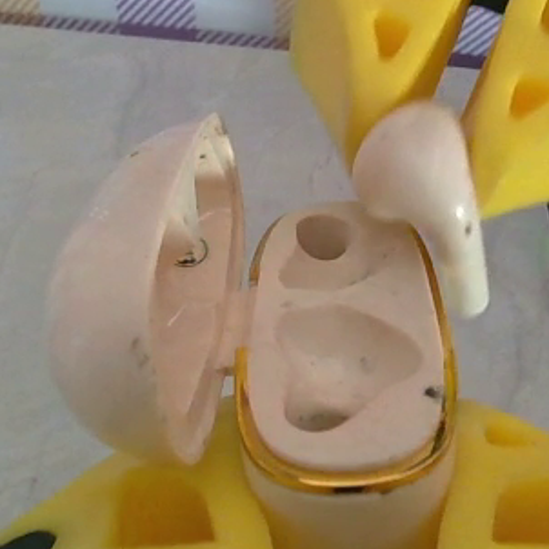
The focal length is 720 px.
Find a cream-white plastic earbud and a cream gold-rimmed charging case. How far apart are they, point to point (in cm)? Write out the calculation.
Cream-white plastic earbud: at (409, 166), depth ~ 8.2 cm
Cream gold-rimmed charging case: at (333, 344), depth ~ 7.7 cm
Gap across the image ~ 2.1 cm
Depth gap = 8.2 - 7.7 = 0.5 cm
Distance = sqrt(gap across the image**2 + depth gap**2) = sqrt(2.1**2 + 0.5**2) = 2.2 cm
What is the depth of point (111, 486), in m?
0.067
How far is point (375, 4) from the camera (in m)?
0.092
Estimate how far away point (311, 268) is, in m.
0.088
